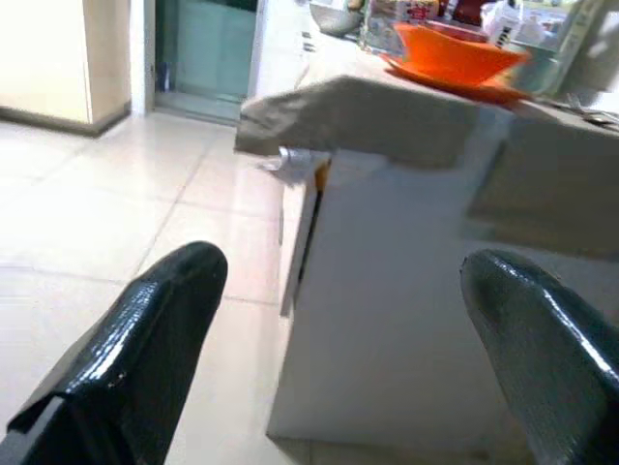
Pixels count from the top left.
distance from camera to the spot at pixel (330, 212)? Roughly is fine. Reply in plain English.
Around 22 inches.
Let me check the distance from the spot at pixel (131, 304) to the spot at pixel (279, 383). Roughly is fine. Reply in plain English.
Just about 30 inches.
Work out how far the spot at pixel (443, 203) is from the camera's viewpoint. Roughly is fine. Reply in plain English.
Estimated at 22 inches.
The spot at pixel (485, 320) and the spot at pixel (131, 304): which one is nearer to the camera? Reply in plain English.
The spot at pixel (131, 304).
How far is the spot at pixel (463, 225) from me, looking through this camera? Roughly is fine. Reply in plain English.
Estimated at 23 inches.
